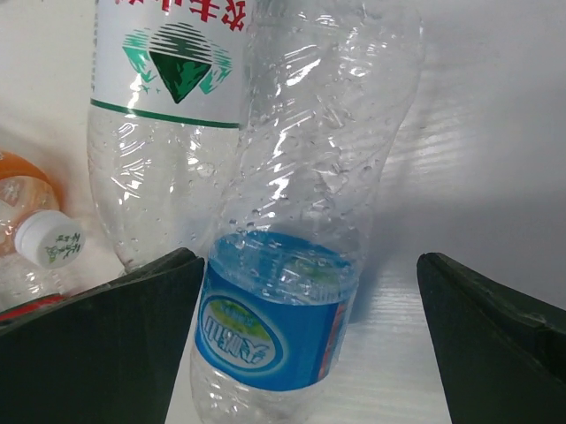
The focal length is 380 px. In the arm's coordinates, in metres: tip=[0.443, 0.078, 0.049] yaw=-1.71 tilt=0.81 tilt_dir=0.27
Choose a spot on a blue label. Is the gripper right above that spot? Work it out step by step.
Blue label: pixel (266, 340)
Going straight down, the gripper lands at: (308, 257)
Error right in the image ≈ -0.006 m
Error up in the image ≈ -0.025 m
Image right, in the arm's axes = (cos(yaw), sin(yaw)) = (cos(-1.71), sin(-1.71)) = (-0.139, -0.990)
Image up, in the arm's axes = (-sin(yaw), cos(yaw)) = (0.990, -0.139)
Move = error right × image right + error up × image up = -0.006 × (-0.139, -0.990) + (-0.025) × (0.990, -0.139) = (-0.024, 0.009) m
Target = tip + move = (0.443, 0.078) + (-0.024, 0.009) = (0.419, 0.087) m
Length of the move = √((-0.024)² + 0.009²) = 0.026 m
Lined up (within 0.02 m)? 0.026 ≥ 0.02, so no
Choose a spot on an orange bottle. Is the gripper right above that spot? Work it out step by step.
Orange bottle: pixel (3, 218)
Going straight down, the gripper lands at: (308, 257)
Error right in the image ≈ -0.181 m
Error up in the image ≈ 0.004 m
Image right, in the arm's axes = (cos(yaw), sin(yaw)) = (cos(-1.71), sin(-1.71)) = (-0.139, -0.990)
Image up, in the arm's axes = (-sin(yaw), cos(yaw)) = (0.990, -0.139)
Move = error right × image right + error up × image up = -0.181 × (-0.139, -0.990) + 0.004 × (0.990, -0.139) = (0.029, 0.179) m
Target = tip + move = (0.443, 0.078) + (0.029, 0.179) = (0.472, 0.257) m
Length of the move = √(0.029² + 0.179²) = 0.181 m
Lined up (within 0.02 m)? 0.181 ≥ 0.02, so no
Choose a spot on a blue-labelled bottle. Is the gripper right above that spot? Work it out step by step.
Blue-labelled bottle: pixel (334, 52)
Going straight down, the gripper lands at: (308, 257)
Error right in the image ≈ -0.001 m
Error up in the image ≈ 0.084 m
Image right, in the arm's axes = (cos(yaw), sin(yaw)) = (cos(-1.71), sin(-1.71)) = (-0.139, -0.990)
Image up, in the arm's axes = (-sin(yaw), cos(yaw)) = (0.990, -0.139)
Move = error right × image right + error up × image up = -0.001 × (-0.139, -0.990) + 0.084 × (0.990, -0.139) = (0.083, -0.011) m
Target = tip + move = (0.443, 0.078) + (0.083, -0.011) = (0.526, 0.067) m
Length of the move = √(0.083² + (-0.011)²) = 0.084 m
Lined up (within 0.02 m)? 0.084 ≥ 0.02, so no
